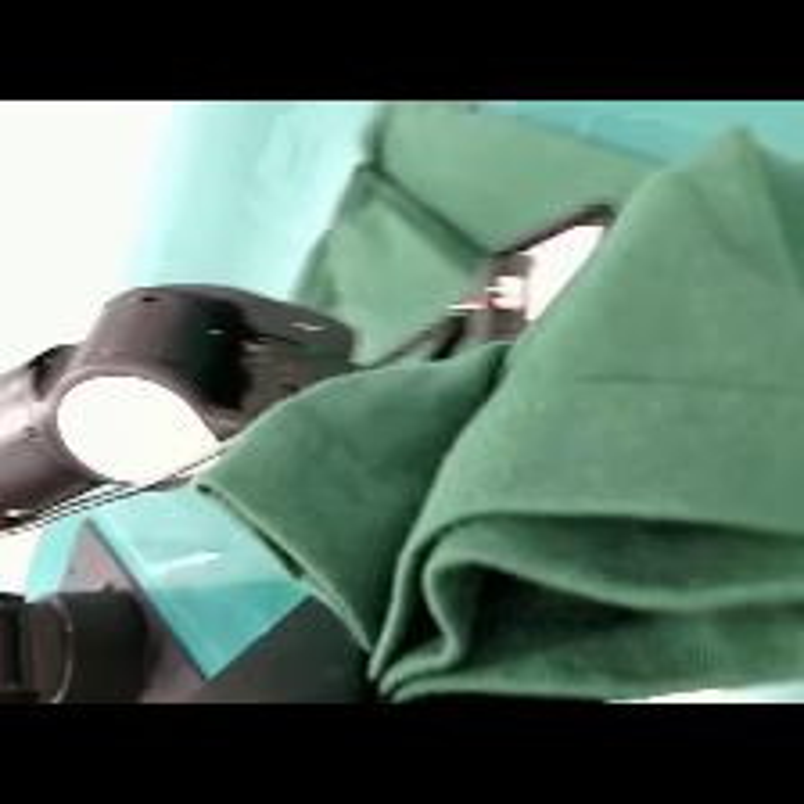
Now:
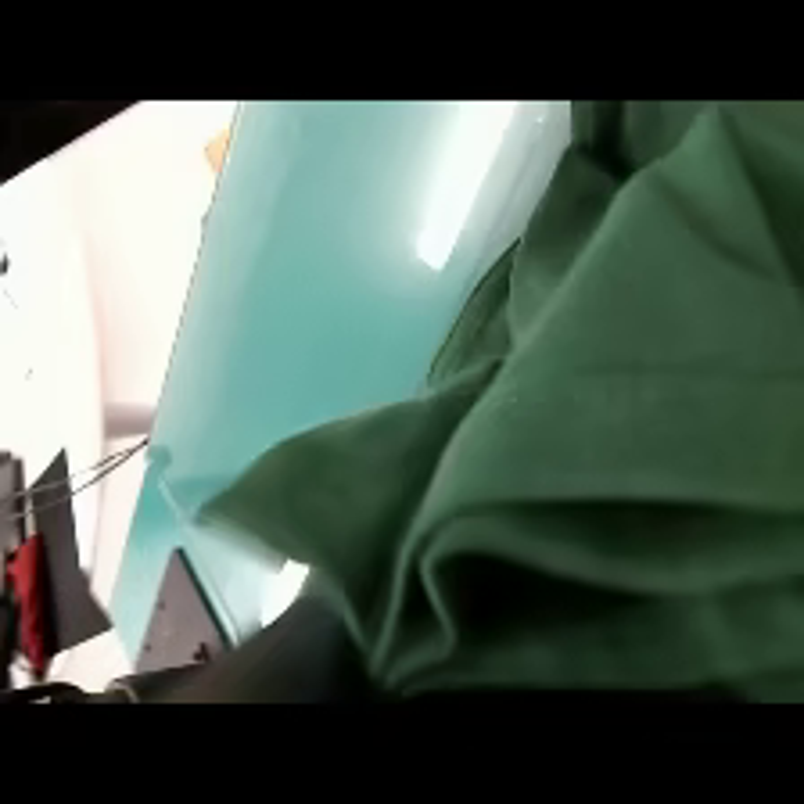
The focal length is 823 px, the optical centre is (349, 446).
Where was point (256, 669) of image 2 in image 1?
on the gripper
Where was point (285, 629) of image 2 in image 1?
on the gripper
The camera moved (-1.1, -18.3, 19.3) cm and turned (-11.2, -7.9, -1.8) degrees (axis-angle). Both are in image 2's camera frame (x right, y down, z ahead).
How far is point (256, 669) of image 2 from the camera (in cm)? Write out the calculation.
In image 1: it moves with the camera, so can't triangulate
Depth by eye ≈ 11.4 cm
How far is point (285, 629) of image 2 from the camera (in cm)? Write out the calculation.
In image 1: it moves with the camera, so can't triangulate
Depth by eye ≈ 12.6 cm
